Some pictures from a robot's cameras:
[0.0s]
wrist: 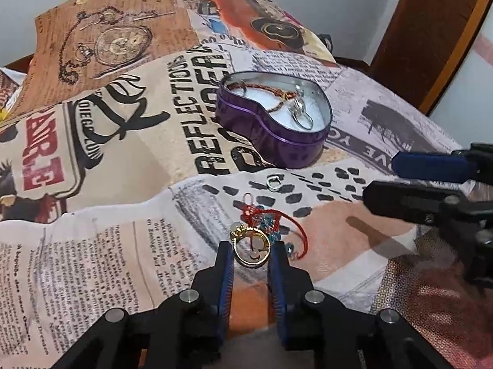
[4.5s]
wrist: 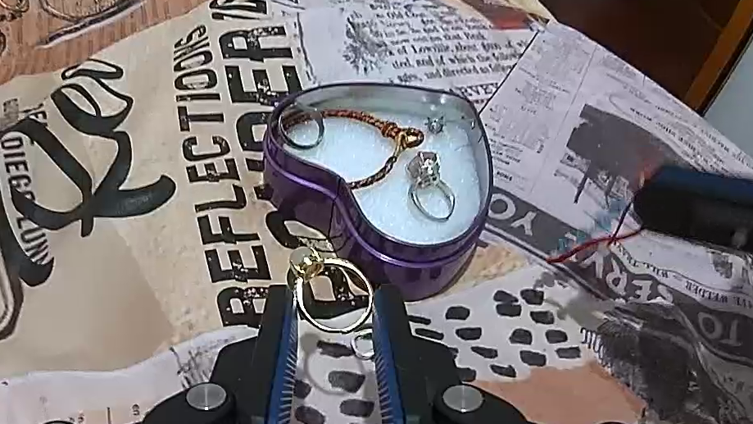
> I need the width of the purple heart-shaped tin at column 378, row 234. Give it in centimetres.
approximately 9 centimeters
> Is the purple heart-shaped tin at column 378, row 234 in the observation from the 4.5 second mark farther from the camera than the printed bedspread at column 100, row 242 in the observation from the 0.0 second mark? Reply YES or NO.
YES
